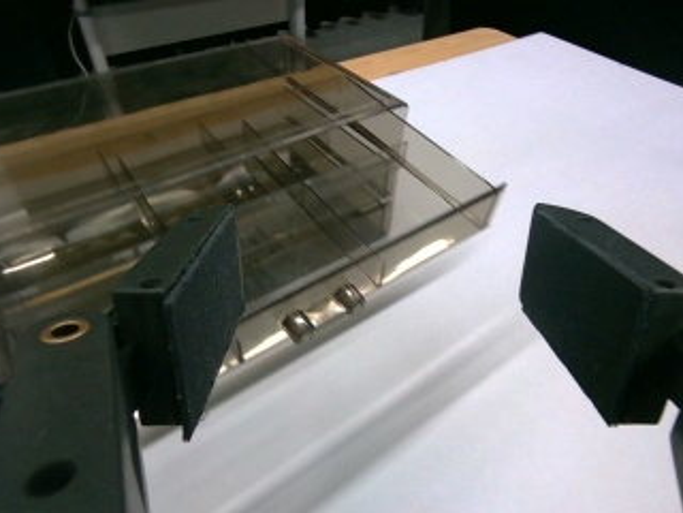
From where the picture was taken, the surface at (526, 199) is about 39.3 centimetres away.
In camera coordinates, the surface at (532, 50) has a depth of 62.6 centimetres.
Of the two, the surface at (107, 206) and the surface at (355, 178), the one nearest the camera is the surface at (107, 206).
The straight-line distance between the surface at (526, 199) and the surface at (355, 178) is 18.7 centimetres.
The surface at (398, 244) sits 20.2 centimetres from the camera.
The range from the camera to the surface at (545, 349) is 28.2 centimetres.
